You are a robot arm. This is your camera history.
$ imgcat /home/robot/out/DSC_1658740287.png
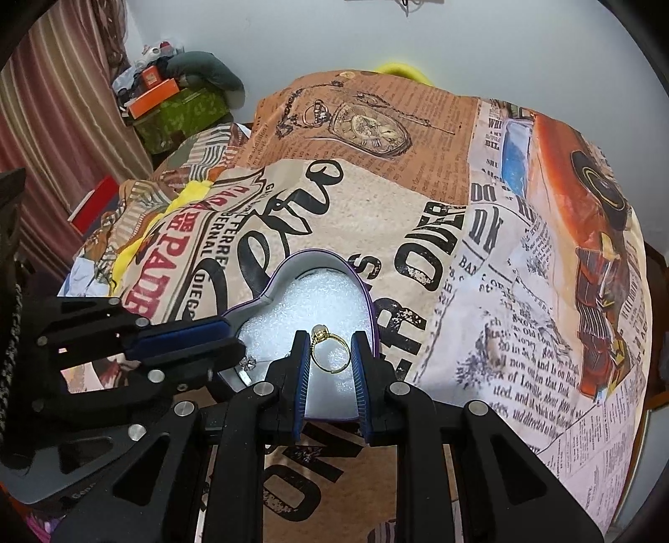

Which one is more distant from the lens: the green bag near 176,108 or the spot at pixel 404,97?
green bag near 176,108
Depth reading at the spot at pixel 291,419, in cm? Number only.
6.9
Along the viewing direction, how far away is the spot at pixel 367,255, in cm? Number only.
17.9
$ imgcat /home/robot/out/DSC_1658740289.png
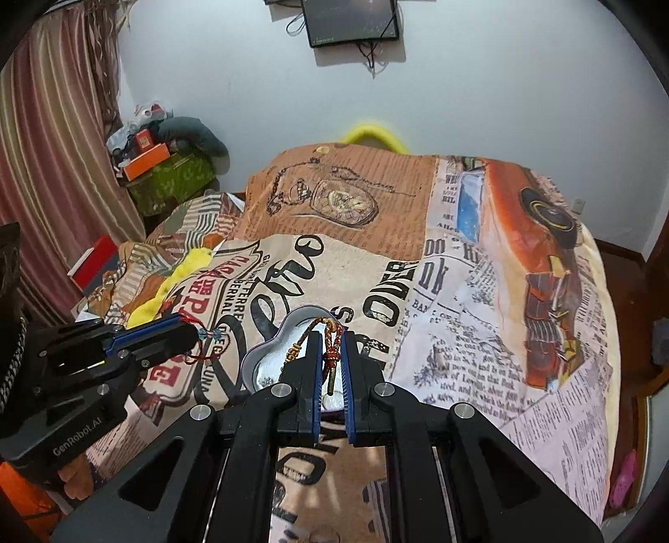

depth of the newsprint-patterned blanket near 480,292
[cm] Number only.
29.3
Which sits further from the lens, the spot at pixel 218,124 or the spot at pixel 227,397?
spot at pixel 218,124
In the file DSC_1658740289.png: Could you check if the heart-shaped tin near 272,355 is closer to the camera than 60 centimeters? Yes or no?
yes
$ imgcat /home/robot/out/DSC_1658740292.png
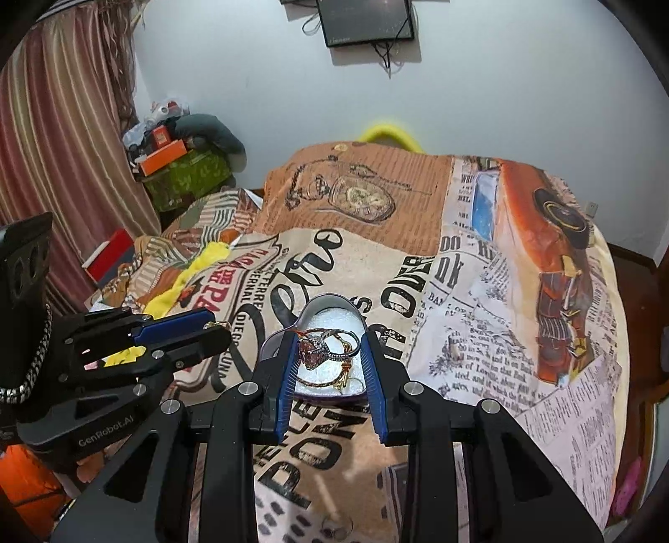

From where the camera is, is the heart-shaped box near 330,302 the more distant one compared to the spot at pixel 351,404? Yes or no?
yes
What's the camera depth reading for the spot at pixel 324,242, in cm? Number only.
35.7
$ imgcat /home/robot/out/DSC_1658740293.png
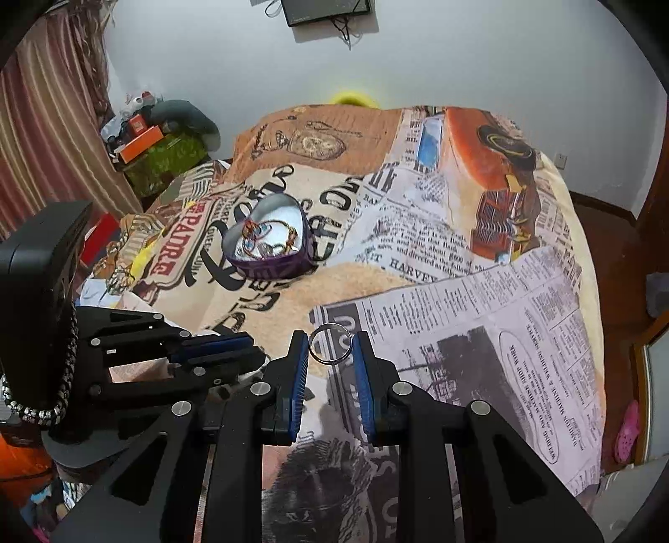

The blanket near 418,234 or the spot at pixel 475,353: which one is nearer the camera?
spot at pixel 475,353
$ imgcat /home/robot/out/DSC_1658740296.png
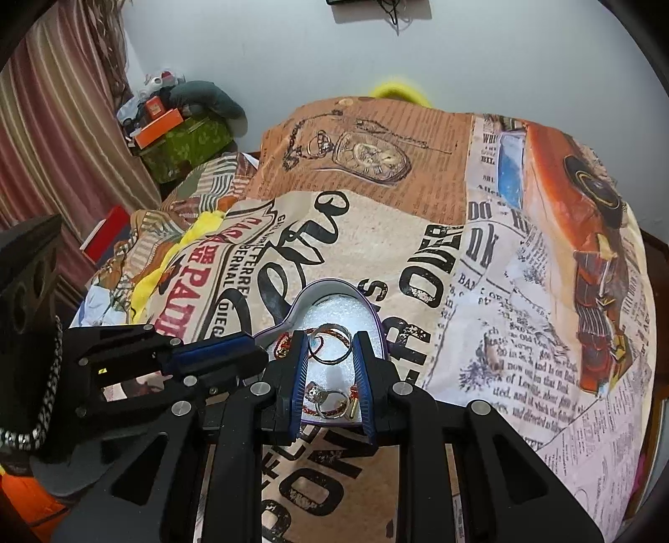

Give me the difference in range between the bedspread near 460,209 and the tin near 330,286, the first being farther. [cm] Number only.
10.0
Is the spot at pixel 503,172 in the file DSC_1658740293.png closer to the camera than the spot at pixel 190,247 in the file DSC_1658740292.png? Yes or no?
yes
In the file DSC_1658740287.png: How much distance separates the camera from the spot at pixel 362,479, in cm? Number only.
9.9
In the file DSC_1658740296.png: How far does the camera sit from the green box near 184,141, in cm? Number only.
112.2
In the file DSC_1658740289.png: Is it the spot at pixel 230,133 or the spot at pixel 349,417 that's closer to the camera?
spot at pixel 349,417
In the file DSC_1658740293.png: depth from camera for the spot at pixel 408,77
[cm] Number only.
91.6
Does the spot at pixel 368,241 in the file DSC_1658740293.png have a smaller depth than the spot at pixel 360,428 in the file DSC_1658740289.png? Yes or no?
no
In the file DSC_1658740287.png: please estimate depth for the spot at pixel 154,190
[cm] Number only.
69.1
